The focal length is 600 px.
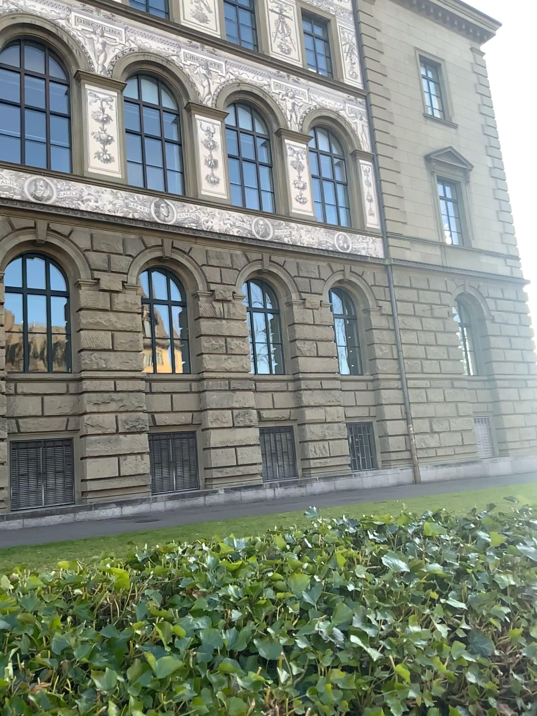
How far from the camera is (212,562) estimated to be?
4.69 ft

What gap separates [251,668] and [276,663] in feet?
0.16

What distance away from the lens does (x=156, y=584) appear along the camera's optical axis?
134 cm

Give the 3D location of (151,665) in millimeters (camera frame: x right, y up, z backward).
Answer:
(-197, -535, -1012)

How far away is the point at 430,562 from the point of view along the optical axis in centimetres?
162

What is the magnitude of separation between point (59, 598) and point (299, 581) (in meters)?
0.52

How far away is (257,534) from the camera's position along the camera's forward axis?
1.63 metres

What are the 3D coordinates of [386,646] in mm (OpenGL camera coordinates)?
(242, -602, -1214)

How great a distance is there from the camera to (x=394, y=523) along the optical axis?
6.02ft

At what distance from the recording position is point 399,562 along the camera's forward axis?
5.10 ft

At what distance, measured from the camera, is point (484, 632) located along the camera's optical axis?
1418 mm

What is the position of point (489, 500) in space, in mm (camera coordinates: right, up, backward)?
(859, -581, -2305)

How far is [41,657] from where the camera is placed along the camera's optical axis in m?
1.01

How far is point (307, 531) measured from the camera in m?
1.71
